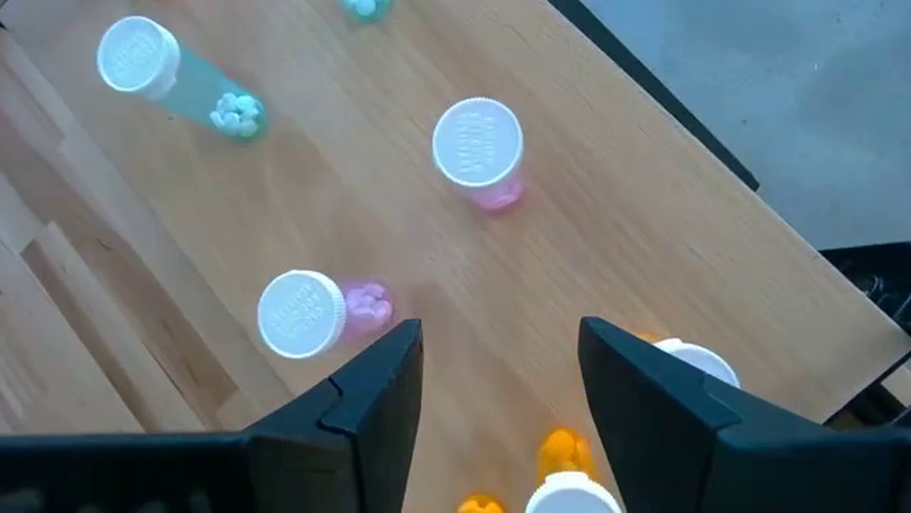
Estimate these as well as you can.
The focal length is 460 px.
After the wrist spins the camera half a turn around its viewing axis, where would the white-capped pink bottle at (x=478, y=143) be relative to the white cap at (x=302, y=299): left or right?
left
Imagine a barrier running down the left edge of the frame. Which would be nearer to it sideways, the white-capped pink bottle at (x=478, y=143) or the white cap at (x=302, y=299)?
the white cap
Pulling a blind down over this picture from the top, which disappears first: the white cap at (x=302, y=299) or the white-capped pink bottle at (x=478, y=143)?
the white-capped pink bottle
